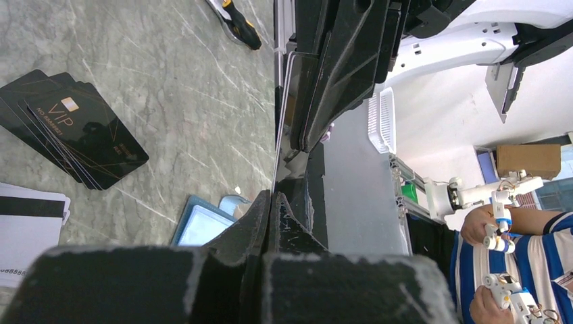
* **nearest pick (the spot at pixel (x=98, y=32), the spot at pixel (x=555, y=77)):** The spot at pixel (x=98, y=32).
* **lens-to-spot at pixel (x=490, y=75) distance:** 0.791 m.
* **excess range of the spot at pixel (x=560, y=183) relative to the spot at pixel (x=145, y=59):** 1.777 m.
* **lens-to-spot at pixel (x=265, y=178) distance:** 0.420 m.
